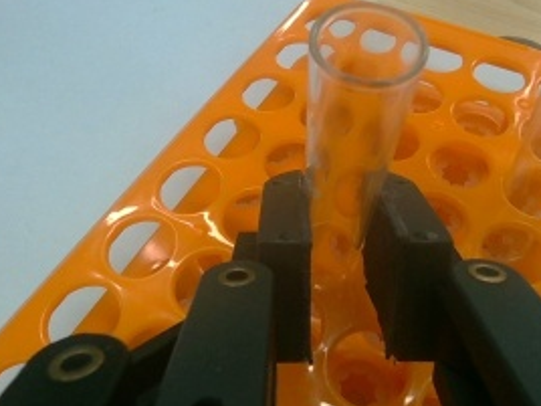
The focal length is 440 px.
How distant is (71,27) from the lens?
0.269 m

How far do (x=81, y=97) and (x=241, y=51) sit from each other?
86 millimetres

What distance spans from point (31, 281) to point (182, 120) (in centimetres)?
9.6

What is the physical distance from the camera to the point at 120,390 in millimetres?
58

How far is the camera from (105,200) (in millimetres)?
195

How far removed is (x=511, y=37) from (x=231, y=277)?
0.272 m

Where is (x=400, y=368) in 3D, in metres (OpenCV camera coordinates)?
(0.027, 0.034, 0.087)

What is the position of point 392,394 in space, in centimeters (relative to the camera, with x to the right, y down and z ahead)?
(2.5, 3.9, 8.7)

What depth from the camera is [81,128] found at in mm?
221

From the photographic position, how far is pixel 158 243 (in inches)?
4.88

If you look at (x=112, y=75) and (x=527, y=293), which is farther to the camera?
(x=112, y=75)

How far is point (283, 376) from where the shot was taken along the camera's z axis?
87 millimetres

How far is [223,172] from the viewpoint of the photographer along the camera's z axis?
0.134 m

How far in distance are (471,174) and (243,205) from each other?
0.070 meters

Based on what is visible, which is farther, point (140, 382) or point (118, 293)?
point (118, 293)

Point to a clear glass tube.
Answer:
(362,124)

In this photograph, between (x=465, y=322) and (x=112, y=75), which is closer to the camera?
(x=465, y=322)

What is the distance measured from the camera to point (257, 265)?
7.8 cm
